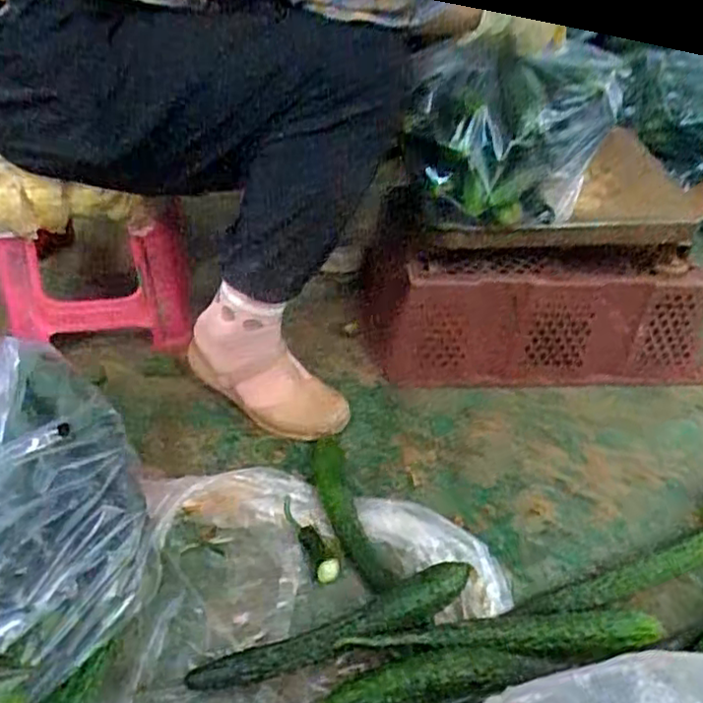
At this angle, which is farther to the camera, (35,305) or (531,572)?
(35,305)

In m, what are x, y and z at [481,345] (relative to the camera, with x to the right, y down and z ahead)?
(0.181, -0.009, 0.930)

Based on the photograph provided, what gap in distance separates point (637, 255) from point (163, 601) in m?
0.695

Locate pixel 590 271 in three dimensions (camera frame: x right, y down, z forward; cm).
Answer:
(31.0, -10.4, 87.1)

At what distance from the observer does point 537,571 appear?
0.711 m

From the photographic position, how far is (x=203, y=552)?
2.318 ft

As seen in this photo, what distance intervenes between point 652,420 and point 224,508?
55.5 centimetres

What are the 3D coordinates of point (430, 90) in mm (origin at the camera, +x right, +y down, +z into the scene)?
(91, -301, 773)

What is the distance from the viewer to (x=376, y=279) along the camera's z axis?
39.14 inches

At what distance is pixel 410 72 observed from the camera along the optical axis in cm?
82.3

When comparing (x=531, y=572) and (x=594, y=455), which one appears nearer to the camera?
(x=531, y=572)

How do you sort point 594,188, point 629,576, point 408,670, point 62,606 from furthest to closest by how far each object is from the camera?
point 594,188
point 629,576
point 408,670
point 62,606

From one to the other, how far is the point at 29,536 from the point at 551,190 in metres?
0.641

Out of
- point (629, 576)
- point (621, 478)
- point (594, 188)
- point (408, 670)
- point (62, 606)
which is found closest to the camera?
point (62, 606)

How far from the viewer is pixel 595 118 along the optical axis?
0.766 m

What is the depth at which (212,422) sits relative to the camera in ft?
2.829

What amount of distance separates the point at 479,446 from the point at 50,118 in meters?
0.609

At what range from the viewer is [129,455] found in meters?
0.653

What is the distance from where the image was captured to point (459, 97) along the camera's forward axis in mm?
755

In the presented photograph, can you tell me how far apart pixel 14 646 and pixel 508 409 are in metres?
0.621

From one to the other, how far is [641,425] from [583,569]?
25.0 cm

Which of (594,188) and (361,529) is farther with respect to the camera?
(594,188)

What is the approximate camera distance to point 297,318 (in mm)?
1020
